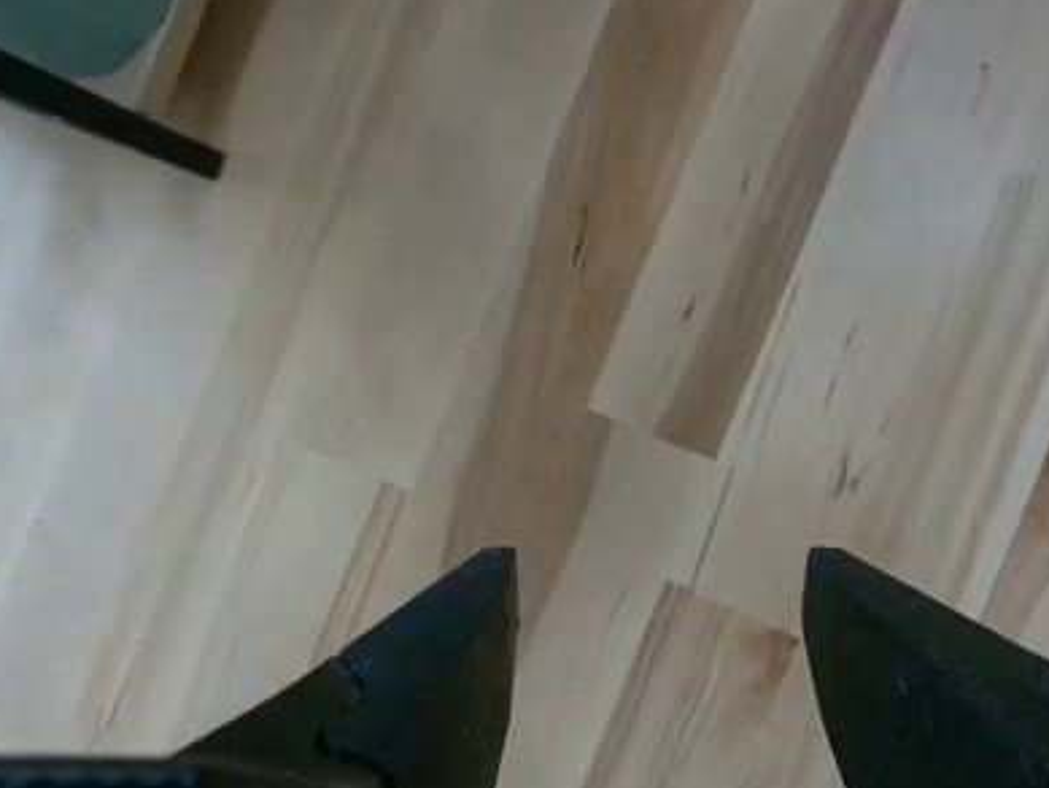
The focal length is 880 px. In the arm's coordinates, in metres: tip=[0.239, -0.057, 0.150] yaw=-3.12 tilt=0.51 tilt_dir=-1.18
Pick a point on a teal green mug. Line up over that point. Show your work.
Teal green mug: at (63, 1)
Going straight down, the gripper lands at: (735, 563)
Error right in the image ≈ -0.176 m
Error up in the image ≈ 0.155 m
Image right, in the arm's axes = (cos(yaw), sin(yaw)) = (cos(-3.12), sin(-3.12)) = (-1.000, -0.022)
Image up, in the arm's axes = (-sin(yaw), cos(yaw)) = (0.022, -1.000)
Move = error right · image right + error up · image up = -0.176 · (-1.000, -0.022) + 0.155 · (0.022, -1.000) = (0.179, -0.151) m
New position = tip + move = (0.239, -0.057) + (0.179, -0.151) = (0.418, -0.208) m
Length of the move = √(0.179² + (-0.151)²) = 0.234 m
Lined up already (within 0.02 m)? 0.234 ≥ 0.02, so no
